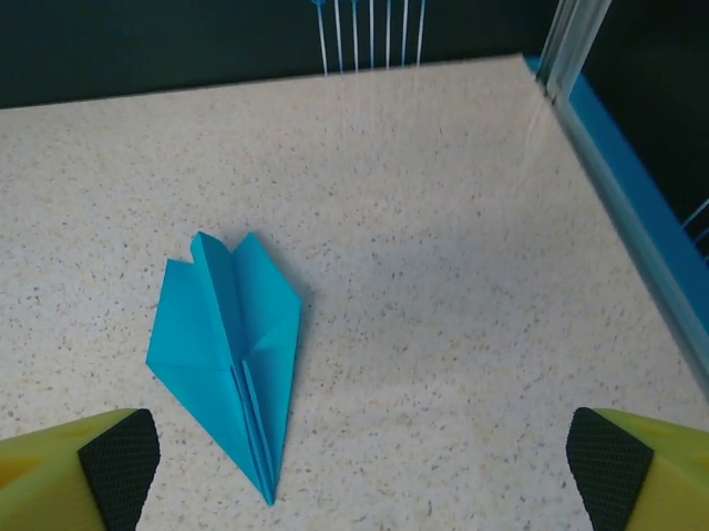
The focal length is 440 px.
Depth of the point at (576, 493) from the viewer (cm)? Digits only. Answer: 27.0
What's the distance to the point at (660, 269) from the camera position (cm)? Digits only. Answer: 36.7
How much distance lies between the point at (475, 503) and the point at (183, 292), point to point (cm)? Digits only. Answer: 25.7
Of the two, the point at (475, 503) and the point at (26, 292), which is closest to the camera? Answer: point at (475, 503)
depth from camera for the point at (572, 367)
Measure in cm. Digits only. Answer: 31.3
